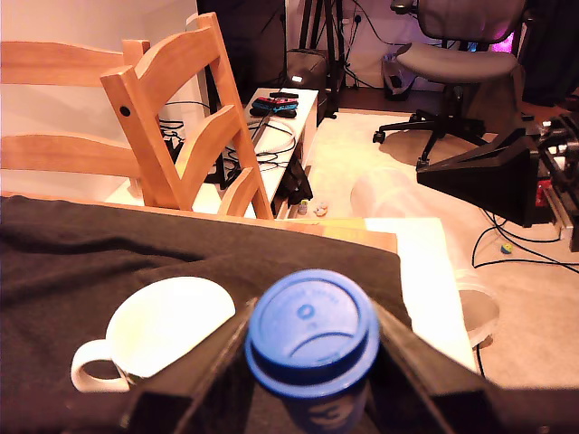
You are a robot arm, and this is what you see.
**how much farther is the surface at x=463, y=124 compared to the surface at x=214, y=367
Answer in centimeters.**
197.4

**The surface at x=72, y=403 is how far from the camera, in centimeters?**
5.8

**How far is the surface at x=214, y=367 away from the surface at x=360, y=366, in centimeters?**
3.1

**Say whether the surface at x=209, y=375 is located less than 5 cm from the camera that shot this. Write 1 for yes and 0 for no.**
0

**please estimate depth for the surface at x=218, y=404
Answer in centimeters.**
8.9

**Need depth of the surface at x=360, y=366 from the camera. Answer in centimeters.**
8.6

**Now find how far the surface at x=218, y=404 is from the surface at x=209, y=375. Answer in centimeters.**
0.8

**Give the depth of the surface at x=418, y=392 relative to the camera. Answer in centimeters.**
8.0

